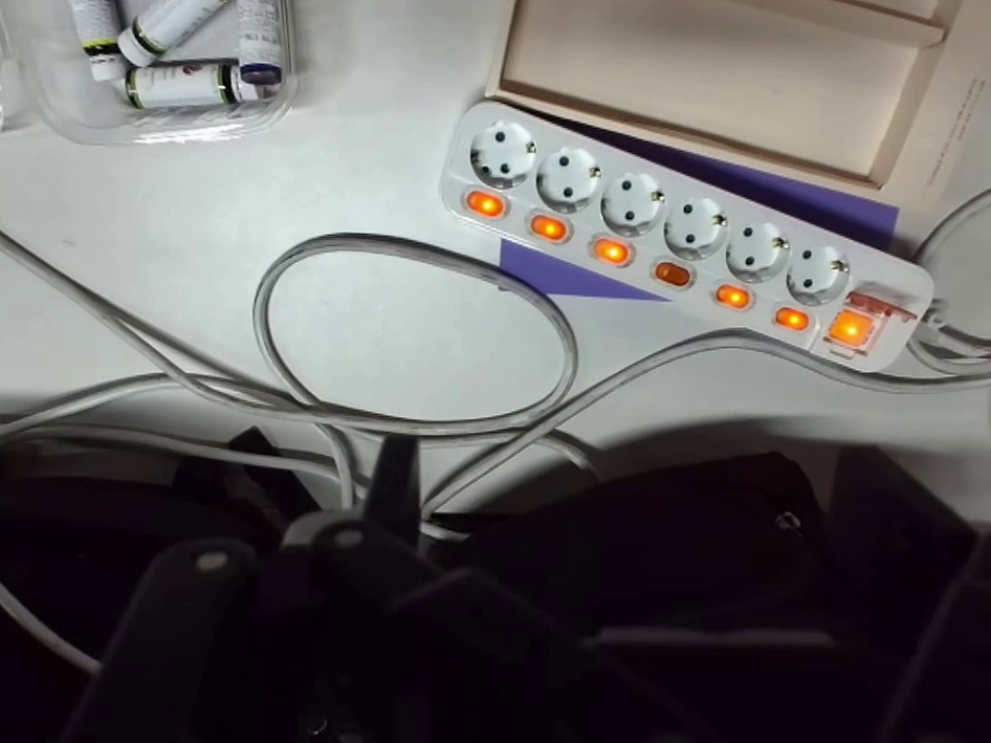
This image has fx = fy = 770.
**how wide would u say the white power strip located at (x=745, y=265) is
Give it in cm. Roughly is fine. Reply in plain English.**
7 cm or so.

**What's your best estimate of how long the white power strip located at (x=745, y=265) is, in cm? Roughly is fine. Reply in plain English.**
31 cm or so.

**Quick one: depth of the white power strip located at (x=745, y=265), in cm? Roughly is fine. Reply in plain English.**
About 49 cm.

